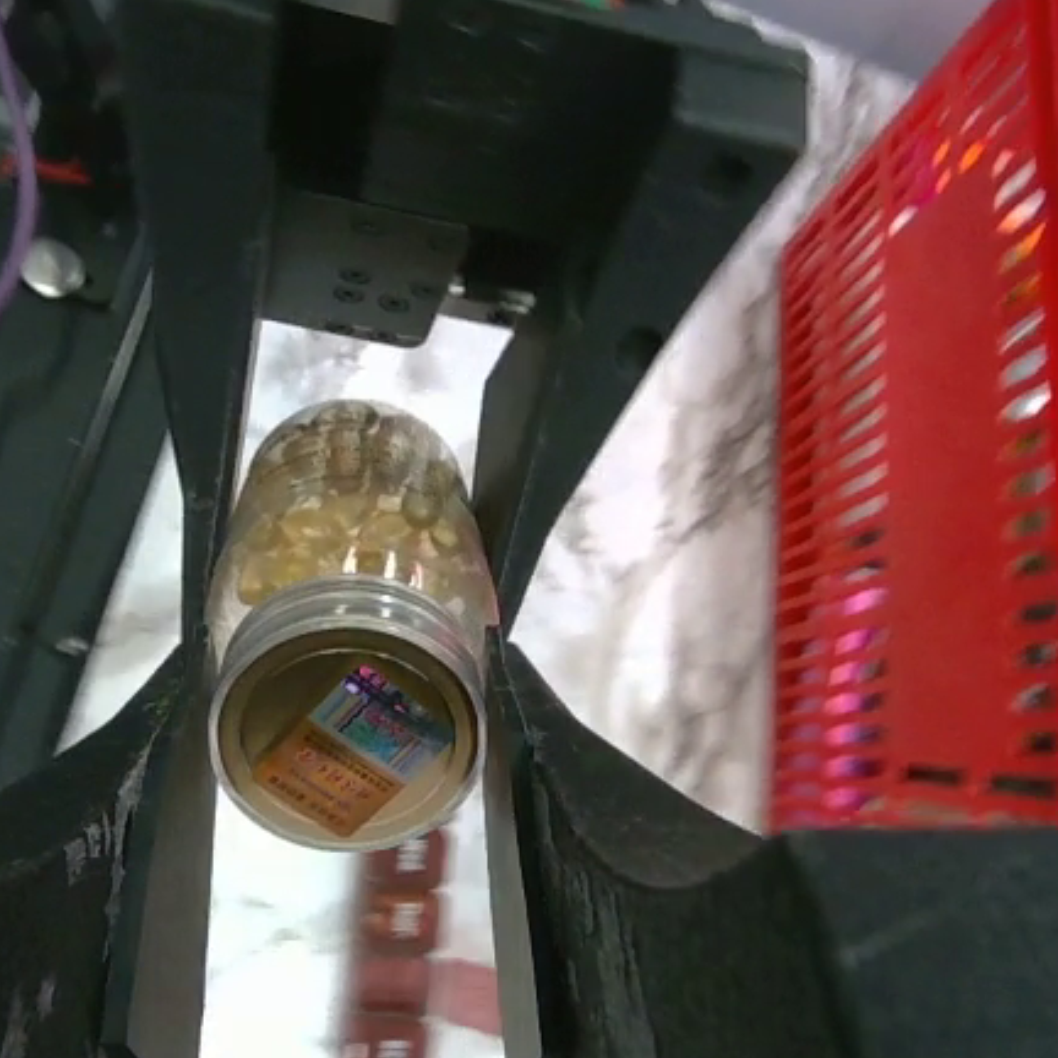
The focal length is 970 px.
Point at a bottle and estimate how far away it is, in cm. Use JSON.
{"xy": [353, 603], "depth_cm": 13.7}
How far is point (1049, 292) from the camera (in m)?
0.343
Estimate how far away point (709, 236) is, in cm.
14.8
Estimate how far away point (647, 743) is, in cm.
51.1
